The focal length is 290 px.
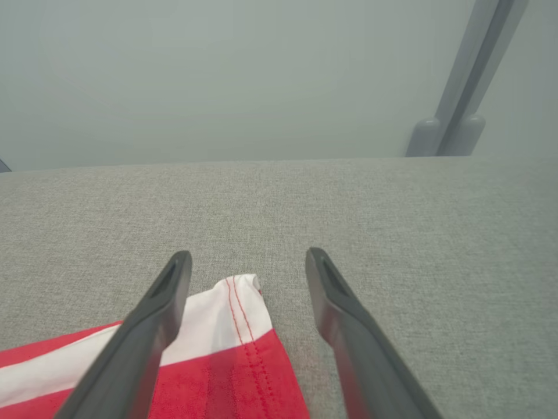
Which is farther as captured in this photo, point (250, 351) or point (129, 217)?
point (129, 217)

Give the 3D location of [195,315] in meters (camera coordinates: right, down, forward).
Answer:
(-0.043, 0.055, 0.142)

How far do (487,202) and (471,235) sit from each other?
3.6 centimetres

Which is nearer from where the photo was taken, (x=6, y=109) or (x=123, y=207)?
(x=123, y=207)

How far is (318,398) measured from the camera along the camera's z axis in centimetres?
12.7

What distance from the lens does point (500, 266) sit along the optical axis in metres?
0.171

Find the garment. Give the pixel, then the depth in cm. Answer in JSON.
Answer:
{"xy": [233, 326], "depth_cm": 13.5}

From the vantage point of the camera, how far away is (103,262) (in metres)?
0.185

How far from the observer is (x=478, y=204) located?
8.07 inches

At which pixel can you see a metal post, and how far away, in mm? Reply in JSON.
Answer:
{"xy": [459, 87], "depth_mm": 474}

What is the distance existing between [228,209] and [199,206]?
0.082 ft

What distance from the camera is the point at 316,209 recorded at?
21.1 cm

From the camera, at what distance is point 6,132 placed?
0.531m

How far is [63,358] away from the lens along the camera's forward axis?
0.121 metres

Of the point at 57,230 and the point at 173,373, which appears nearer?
the point at 173,373

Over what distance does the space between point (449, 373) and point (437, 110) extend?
470mm

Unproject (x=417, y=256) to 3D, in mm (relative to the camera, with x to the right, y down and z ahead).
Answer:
(82, 28, 178)

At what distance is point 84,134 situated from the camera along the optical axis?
1.768ft

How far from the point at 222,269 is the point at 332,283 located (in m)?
0.099
